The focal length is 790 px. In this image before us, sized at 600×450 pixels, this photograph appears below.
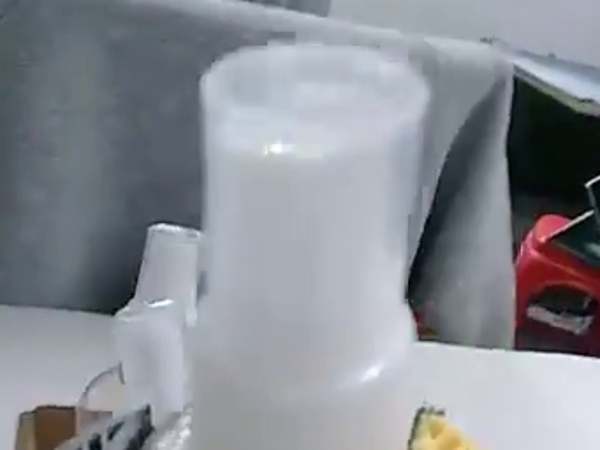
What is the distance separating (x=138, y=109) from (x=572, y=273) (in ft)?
4.083

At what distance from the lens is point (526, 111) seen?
5.937 feet

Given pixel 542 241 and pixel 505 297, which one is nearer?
pixel 505 297

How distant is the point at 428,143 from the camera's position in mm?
462

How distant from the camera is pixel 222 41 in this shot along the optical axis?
0.398 m

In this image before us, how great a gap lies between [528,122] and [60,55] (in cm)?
157.2

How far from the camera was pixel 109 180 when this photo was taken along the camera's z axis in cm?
41.1

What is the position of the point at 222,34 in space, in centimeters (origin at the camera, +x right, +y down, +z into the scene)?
(-3.8, -9.4, 39.7)

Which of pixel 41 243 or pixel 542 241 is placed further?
pixel 542 241

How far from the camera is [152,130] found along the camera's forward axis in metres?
0.405

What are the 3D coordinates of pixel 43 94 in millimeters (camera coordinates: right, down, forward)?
(-124, -63, 381)

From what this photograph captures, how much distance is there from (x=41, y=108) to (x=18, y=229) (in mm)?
68

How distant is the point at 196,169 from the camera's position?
0.421 metres

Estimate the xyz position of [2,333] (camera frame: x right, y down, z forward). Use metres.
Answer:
(-0.160, 0.058, 0.414)

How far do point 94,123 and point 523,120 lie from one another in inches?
60.98

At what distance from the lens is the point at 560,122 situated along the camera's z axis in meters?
1.804

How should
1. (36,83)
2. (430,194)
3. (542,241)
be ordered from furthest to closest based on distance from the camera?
(542,241), (430,194), (36,83)

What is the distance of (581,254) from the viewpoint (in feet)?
4.980

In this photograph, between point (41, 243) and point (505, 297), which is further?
point (505, 297)

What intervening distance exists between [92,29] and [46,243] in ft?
0.381

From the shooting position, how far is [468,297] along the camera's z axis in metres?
0.506

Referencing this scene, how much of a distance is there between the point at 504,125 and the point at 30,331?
0.298 m

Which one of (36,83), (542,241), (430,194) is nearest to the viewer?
(36,83)
